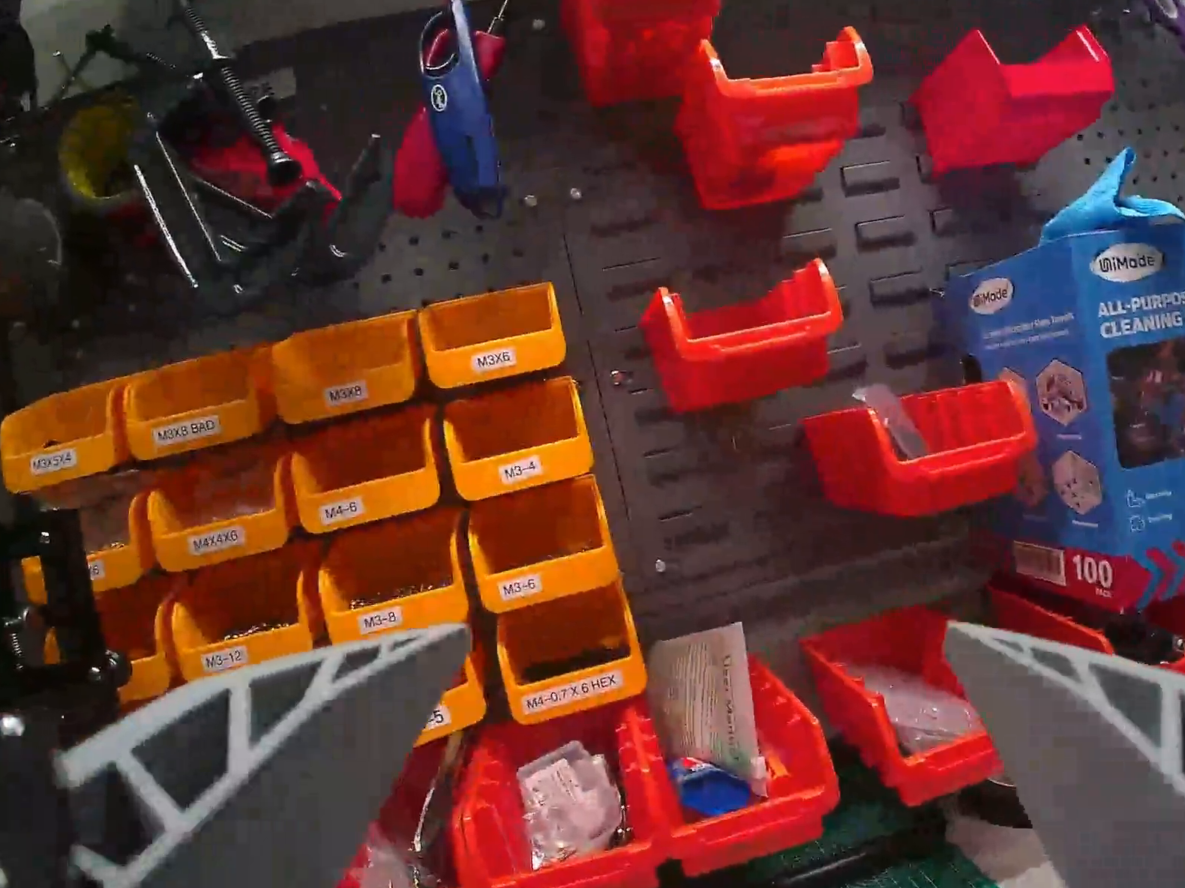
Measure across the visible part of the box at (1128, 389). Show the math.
Real span ≈ 23.3 cm
Edges: (1102, 230), (1162, 598)
Span in the image = √((1162 - 1102)² + (598 - 230)²) = 373 px
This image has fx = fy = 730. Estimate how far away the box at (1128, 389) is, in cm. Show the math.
Depth = focal length · real span / span in the image = 730 · 23.3 / 373 = 45.6 cm
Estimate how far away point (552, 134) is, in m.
0.573
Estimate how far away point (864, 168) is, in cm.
61.6
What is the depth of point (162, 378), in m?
0.473
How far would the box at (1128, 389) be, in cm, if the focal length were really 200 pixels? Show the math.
Depth = focal length · real span / span in the image = 200 · 23.3 / 373 = 12.5 cm
